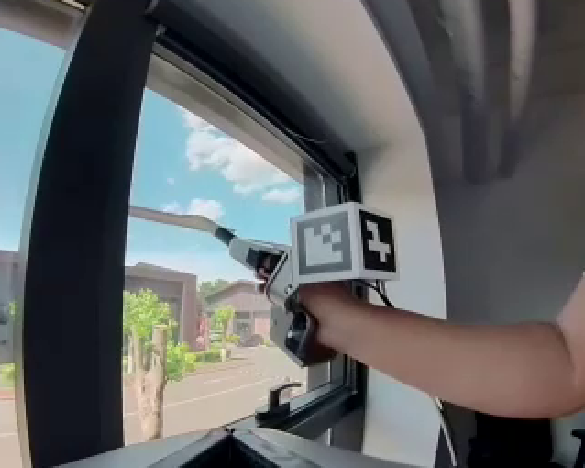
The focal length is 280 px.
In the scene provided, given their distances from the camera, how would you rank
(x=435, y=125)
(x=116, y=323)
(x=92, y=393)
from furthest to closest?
(x=435, y=125) → (x=116, y=323) → (x=92, y=393)

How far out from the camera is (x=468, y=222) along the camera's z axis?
71.25 inches

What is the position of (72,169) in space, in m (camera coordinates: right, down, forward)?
(-0.222, -0.078, 0.235)

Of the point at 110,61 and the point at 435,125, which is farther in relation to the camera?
the point at 435,125

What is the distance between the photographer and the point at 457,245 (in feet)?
5.96

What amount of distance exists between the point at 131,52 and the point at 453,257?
2.00 metres

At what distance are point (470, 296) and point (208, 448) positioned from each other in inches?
79.32

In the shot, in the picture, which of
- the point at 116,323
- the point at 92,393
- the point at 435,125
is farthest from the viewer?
the point at 435,125

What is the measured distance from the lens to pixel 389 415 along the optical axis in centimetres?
82.4

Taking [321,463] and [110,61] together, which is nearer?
[321,463]

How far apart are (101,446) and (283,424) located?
1.472 ft

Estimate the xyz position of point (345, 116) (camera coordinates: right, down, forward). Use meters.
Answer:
(0.177, -0.377, 0.908)

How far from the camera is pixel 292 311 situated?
279 millimetres

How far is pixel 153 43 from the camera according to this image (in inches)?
15.35

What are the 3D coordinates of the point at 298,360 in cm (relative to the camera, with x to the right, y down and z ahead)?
(1.0, 13.5, 28.1)

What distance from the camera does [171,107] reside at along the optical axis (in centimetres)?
48.6

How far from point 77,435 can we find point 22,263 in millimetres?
183

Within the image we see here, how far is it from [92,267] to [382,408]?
3.220 feet

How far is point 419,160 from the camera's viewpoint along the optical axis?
3.264ft

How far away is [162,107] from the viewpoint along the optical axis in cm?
46.8

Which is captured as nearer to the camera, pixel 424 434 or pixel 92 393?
pixel 92 393

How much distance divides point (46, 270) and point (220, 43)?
539 mm

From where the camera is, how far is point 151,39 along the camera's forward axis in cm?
38.7
